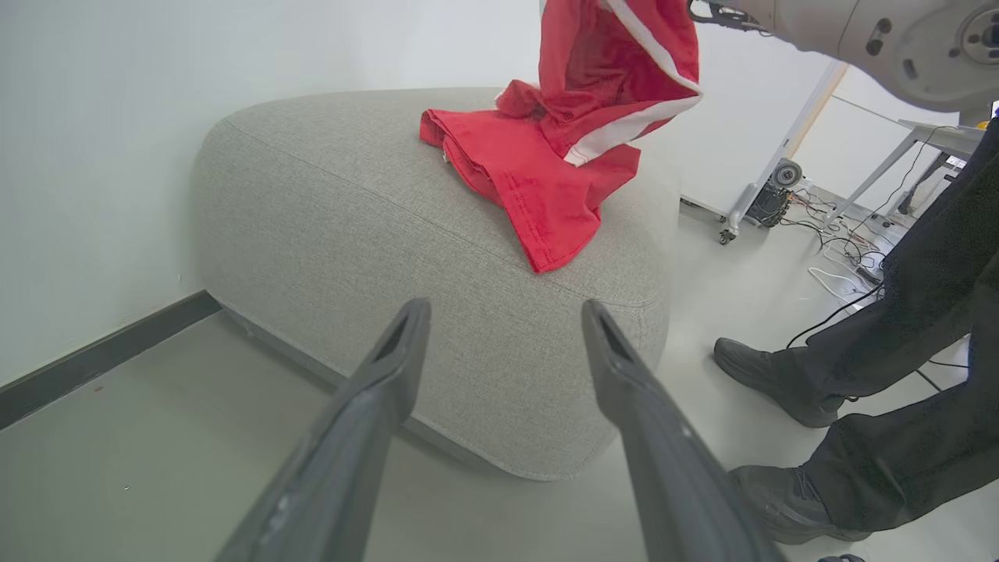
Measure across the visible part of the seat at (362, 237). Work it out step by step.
True size ≈ 54.8 cm
Opposite edges: (191, 181), (666, 337)
Size in the image = √((666 − 191)² + (337 − 181)²) = 500 px
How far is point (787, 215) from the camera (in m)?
2.198
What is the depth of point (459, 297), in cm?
35.6
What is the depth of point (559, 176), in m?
0.358
